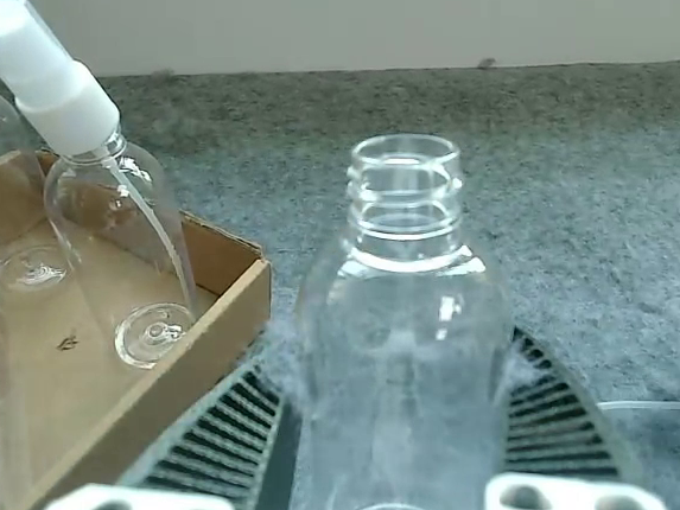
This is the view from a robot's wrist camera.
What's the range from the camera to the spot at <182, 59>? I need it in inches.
16.3 in

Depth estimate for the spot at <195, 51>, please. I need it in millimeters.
412 mm

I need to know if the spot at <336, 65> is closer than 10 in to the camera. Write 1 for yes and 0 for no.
0

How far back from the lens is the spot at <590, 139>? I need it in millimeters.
387 mm

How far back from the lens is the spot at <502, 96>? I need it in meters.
0.421 m

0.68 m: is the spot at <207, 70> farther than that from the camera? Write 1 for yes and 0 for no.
0

